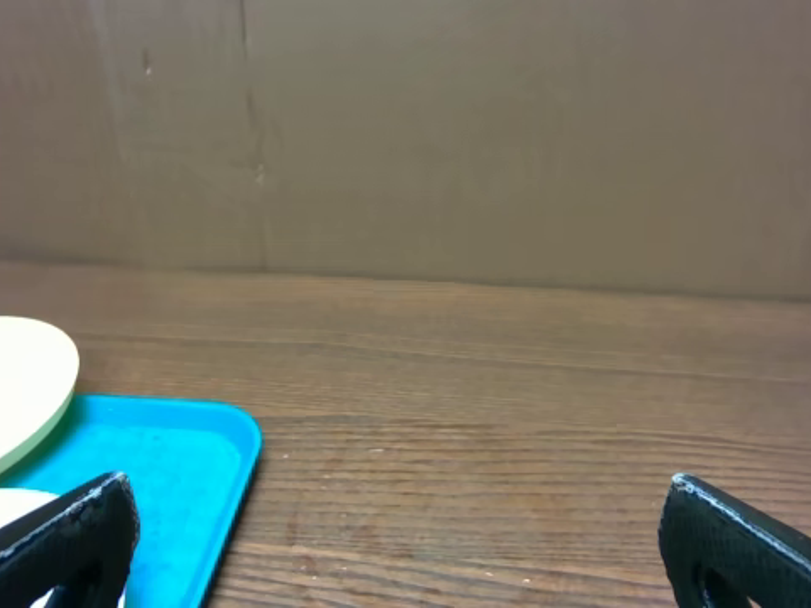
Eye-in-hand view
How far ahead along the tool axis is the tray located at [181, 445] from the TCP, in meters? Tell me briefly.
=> Something like 0.222 m.
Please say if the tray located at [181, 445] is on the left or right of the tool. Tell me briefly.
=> The tray located at [181, 445]? left.
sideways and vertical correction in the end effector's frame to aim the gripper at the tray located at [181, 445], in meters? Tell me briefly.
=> It's 0.145 m left and 0.169 m down.
